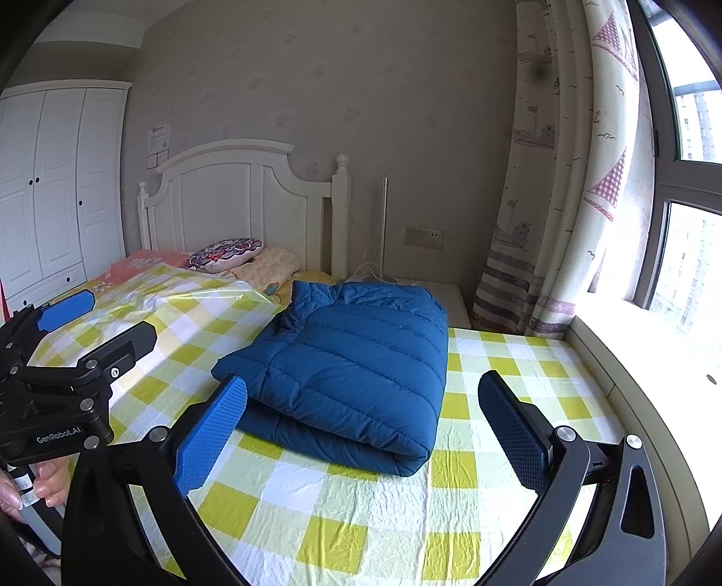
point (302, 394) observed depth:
25.6 centimeters
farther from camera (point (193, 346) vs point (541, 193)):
point (541, 193)
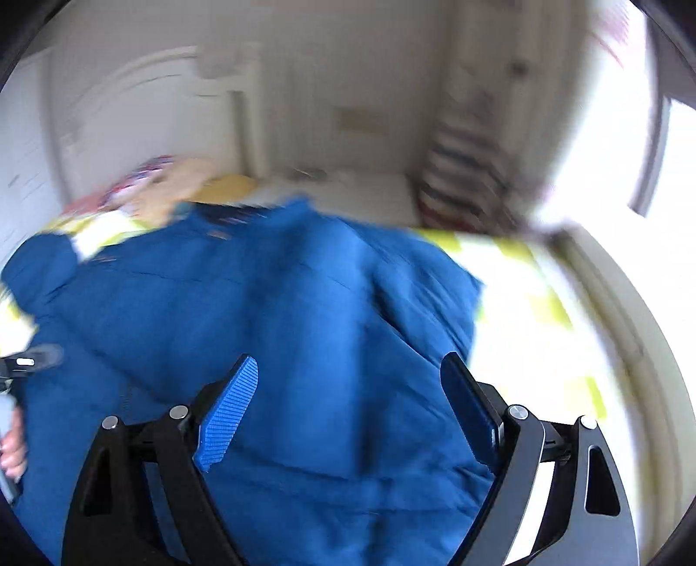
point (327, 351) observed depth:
17.4 centimeters
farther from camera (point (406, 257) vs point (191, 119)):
point (191, 119)
